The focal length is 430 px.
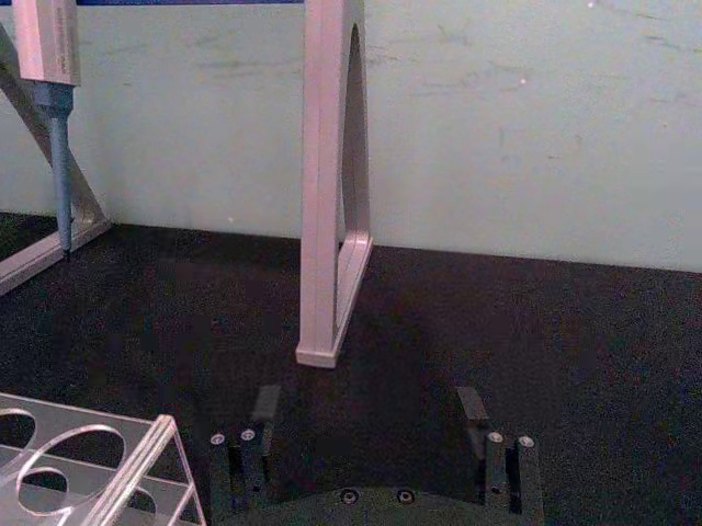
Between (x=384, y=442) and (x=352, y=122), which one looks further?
(x=352, y=122)

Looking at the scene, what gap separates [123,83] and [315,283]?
0.294 metres

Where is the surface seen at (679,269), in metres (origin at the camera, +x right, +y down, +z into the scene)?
(0.300, 0.005, 0.388)

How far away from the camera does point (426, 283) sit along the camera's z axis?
1.204ft

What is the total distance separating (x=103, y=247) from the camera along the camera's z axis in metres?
0.421

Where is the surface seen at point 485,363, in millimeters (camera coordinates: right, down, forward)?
(90, 66, 285)

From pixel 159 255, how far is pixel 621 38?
1.375 ft

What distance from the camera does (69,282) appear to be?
36.3 centimetres

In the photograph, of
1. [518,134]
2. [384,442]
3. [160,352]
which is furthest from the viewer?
[518,134]

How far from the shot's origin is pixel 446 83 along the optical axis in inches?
13.72

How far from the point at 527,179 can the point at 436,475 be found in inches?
10.35

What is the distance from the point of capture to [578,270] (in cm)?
38.5

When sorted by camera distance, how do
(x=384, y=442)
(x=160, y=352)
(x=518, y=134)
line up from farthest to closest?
(x=518, y=134) > (x=160, y=352) > (x=384, y=442)

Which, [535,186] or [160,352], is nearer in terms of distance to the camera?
[160,352]

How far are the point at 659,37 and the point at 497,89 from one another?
0.113 metres

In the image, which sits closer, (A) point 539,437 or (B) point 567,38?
(A) point 539,437

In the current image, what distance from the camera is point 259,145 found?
406 mm

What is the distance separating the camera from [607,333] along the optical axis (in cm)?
31.0

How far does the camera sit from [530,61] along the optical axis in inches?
13.01

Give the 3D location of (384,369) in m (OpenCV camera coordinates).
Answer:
(0.023, 0.069, 0.280)

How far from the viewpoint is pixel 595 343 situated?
0.301m

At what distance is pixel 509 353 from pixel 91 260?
0.369 meters

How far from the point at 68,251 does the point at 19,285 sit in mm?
130
